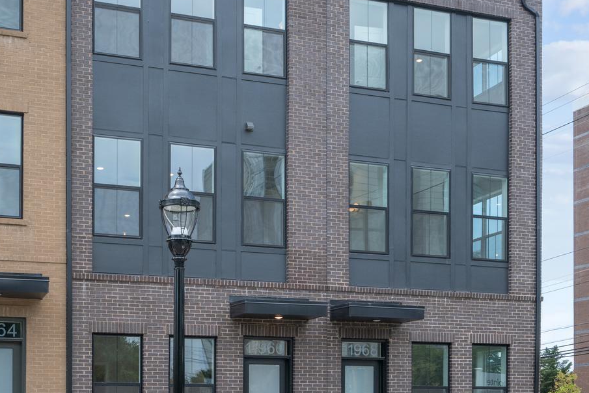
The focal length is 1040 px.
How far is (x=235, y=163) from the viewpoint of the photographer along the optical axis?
61.7 feet

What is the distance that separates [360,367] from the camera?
64.8 feet

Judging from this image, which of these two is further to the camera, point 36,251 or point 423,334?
point 423,334

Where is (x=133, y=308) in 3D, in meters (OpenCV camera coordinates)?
(-2.77, 1.92, 17.61)

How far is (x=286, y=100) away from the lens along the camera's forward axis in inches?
762

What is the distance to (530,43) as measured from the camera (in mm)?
21928

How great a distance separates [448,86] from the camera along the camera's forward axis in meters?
21.1

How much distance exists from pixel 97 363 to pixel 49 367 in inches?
36.3

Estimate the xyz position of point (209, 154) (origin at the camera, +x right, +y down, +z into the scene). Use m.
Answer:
(-1.54, -0.76, 18.62)

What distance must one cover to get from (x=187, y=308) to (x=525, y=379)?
7380 millimetres

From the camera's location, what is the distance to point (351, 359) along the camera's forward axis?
19.6 m

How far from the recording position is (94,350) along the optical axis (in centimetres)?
1740

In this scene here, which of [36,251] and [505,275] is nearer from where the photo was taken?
[36,251]

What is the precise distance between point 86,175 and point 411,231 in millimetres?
6605

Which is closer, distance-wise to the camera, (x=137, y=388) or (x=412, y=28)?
(x=137, y=388)

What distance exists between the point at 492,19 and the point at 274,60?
5.05 metres

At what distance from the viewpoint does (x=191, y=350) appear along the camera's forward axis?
18.0 metres

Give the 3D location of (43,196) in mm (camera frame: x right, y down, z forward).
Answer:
(-4193, -1, 17015)

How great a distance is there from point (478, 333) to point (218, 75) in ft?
23.7

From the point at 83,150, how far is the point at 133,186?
1098 millimetres

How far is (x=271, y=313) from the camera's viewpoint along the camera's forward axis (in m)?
17.9
